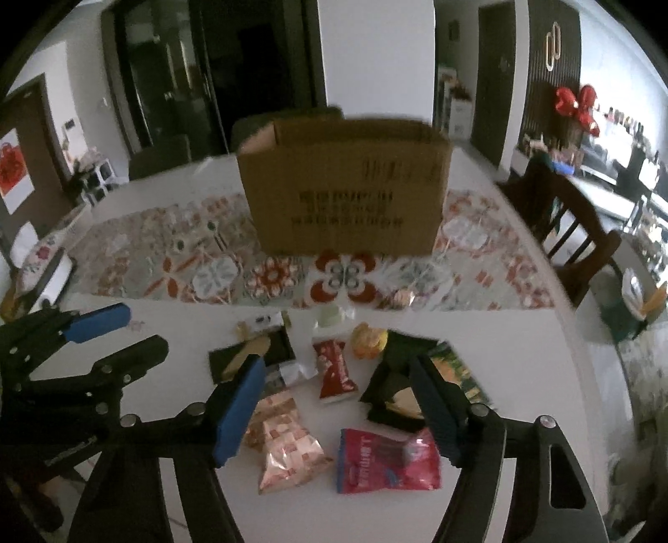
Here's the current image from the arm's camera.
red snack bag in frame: Yep
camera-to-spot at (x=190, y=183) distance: 589mm
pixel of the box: (x=347, y=188)
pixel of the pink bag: (x=288, y=447)
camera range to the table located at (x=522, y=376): 205mm
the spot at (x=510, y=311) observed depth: 258mm
